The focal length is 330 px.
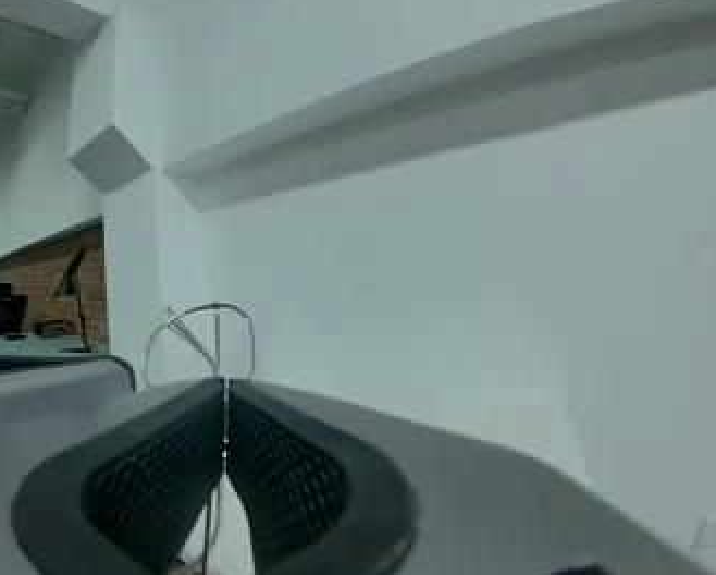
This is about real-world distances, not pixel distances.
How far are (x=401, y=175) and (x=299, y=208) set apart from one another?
0.979 ft

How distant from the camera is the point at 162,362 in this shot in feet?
3.041

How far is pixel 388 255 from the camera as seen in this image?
0.833 meters

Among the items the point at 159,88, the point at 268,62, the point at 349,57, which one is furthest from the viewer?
the point at 159,88

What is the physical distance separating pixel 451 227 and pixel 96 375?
0.760 meters

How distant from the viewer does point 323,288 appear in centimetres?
90.7

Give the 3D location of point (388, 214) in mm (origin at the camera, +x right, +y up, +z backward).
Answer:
(79, 175, -821)

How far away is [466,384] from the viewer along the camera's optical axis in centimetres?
80.0

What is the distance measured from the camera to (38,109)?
150.5 centimetres

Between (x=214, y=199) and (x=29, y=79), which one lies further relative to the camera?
(x=29, y=79)

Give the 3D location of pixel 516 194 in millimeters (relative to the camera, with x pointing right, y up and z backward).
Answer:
(351, 184, -714)

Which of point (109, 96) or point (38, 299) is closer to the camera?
point (109, 96)

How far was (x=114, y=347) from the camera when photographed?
105.9 cm

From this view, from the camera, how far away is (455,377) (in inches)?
31.79

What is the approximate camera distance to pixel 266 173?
932mm

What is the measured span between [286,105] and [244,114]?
135mm

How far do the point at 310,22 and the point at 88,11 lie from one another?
0.938 metres

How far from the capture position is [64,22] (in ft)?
2.133

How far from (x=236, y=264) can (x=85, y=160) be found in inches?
28.40

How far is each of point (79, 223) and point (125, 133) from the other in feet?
2.787

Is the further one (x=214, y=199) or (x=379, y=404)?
(x=214, y=199)

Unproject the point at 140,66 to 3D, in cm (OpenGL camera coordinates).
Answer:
(-70.9, 76.6, -79.5)

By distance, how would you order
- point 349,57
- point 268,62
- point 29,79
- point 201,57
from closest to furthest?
point 349,57 < point 268,62 < point 201,57 < point 29,79
